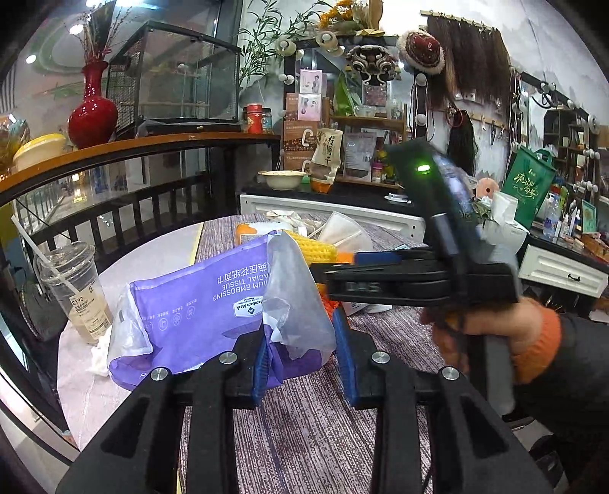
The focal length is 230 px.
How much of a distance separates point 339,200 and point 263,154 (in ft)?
2.402

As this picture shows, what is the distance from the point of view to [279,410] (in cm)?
18.2

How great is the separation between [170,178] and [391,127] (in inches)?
50.67

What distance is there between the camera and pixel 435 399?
6.0 centimetres

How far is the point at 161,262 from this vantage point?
427 mm

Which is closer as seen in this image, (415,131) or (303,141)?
(415,131)

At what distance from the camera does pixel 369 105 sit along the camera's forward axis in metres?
0.925

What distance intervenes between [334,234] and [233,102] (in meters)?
1.091

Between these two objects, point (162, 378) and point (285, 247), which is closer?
point (162, 378)

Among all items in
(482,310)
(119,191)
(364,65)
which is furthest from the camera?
(119,191)

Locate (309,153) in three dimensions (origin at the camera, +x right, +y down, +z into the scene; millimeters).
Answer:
(21, -503, 1081)

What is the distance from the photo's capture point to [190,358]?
11.4 cm

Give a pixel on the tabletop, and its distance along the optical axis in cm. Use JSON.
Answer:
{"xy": [305, 429], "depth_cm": 16.4}

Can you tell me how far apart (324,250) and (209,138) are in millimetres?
775

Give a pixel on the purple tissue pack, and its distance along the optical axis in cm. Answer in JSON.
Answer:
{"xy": [198, 300], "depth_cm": 13.5}

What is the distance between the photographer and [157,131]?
23.27 inches

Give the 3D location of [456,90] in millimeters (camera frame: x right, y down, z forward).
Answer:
(744, -816, 751)

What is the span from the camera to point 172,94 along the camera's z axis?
87.1 cm

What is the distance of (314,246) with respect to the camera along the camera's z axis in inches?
10.13
